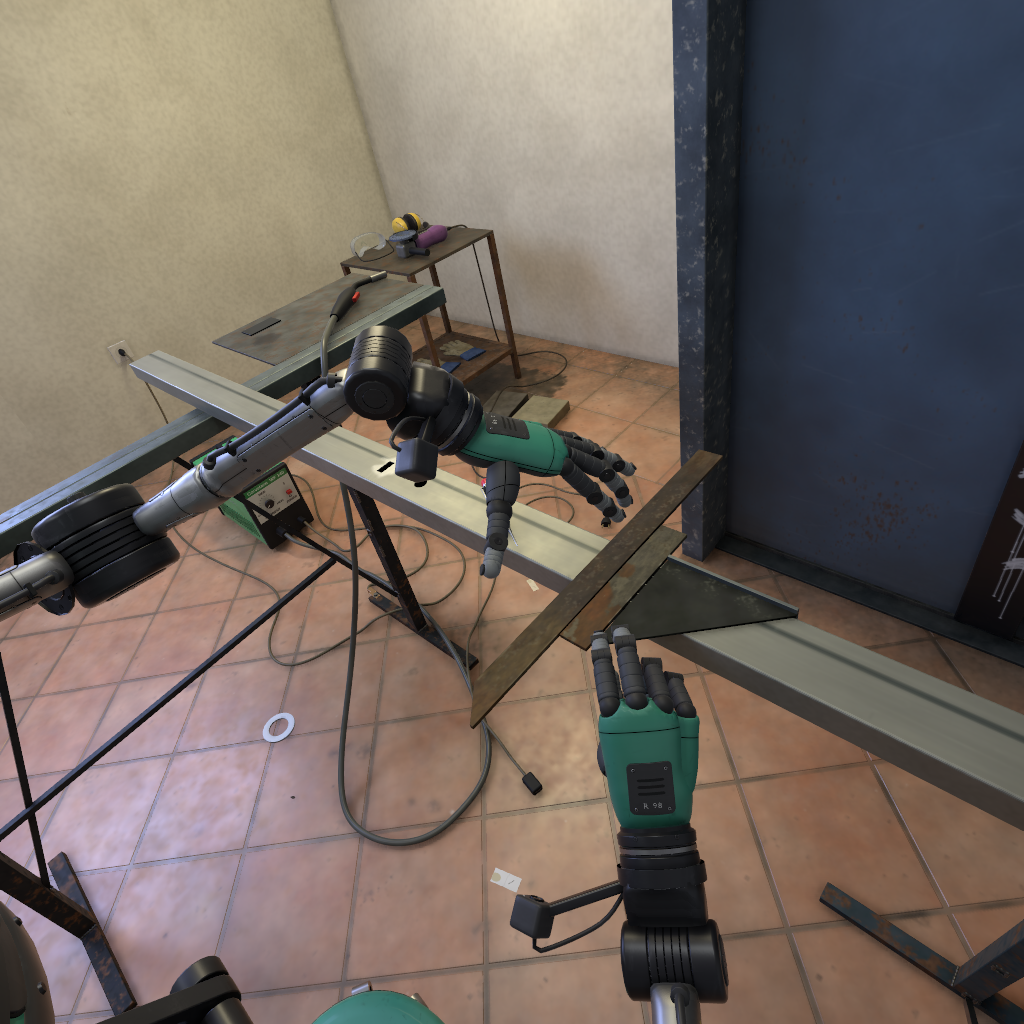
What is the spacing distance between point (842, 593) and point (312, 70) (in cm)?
339.7

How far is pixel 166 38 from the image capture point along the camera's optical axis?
2.693 metres

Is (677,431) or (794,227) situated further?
(677,431)

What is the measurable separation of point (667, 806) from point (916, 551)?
4.980ft

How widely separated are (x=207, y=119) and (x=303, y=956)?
3.292 meters

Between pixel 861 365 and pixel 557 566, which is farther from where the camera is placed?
pixel 861 365

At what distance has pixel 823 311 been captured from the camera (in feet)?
4.792

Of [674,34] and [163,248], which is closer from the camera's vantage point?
[674,34]

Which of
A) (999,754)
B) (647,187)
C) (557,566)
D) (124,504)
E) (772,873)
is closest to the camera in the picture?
(999,754)

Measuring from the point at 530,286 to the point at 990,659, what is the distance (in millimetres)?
2579

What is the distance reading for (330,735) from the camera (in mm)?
1792

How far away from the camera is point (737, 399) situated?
175.8 cm

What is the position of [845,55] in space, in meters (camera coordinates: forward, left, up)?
(1.165, -0.613, 0.839)

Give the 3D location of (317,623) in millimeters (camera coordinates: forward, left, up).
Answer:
(2140, 657, -377)

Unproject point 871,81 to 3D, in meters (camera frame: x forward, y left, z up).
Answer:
(1.162, -0.659, 0.789)

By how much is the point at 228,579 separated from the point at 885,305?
226.1cm

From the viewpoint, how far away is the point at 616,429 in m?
2.693

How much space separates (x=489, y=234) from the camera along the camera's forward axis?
2.743m

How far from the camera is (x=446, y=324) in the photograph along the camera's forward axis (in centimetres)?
332.8

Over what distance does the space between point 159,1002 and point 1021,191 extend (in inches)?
65.74

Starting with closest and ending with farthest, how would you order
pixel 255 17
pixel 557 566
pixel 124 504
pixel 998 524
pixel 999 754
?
pixel 999 754, pixel 124 504, pixel 557 566, pixel 998 524, pixel 255 17

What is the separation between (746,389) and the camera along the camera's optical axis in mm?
1720

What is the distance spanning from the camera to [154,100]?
8.964ft
